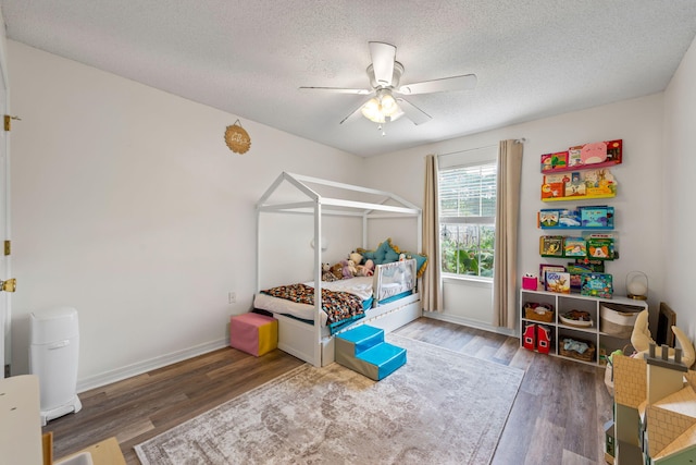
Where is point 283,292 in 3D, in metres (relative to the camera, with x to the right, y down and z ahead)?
(-0.71, 0.66, 3.14)

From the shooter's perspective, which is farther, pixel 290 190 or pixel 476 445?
pixel 290 190

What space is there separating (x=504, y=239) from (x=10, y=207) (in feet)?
14.3

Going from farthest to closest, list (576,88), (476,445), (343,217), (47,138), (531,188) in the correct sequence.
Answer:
(343,217), (531,188), (576,88), (47,138), (476,445)

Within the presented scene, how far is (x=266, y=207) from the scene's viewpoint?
126 inches

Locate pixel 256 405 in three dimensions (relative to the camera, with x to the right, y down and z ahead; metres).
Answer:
(-0.65, 1.23, 2.02)

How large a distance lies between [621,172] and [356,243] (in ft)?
10.7

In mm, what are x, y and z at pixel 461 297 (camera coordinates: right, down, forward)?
(1529, 878, 3826)

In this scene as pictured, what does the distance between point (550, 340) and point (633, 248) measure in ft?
3.81

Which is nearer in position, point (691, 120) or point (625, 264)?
point (691, 120)

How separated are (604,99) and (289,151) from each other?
11.0 feet

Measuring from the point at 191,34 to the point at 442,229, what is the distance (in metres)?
3.45

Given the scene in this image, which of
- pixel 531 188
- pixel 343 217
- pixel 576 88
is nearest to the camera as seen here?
pixel 576 88

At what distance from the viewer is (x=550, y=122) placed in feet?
10.2

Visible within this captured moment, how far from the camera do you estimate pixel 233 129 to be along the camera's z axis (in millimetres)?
3094

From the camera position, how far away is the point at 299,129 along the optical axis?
3537 millimetres

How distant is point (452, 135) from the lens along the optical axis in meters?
3.73

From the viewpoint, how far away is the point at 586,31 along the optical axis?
69.7 inches

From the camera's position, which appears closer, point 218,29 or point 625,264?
point 218,29

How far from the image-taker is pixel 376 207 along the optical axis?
329 centimetres

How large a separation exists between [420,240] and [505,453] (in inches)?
109

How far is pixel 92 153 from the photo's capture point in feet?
7.36

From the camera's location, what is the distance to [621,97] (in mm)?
2658
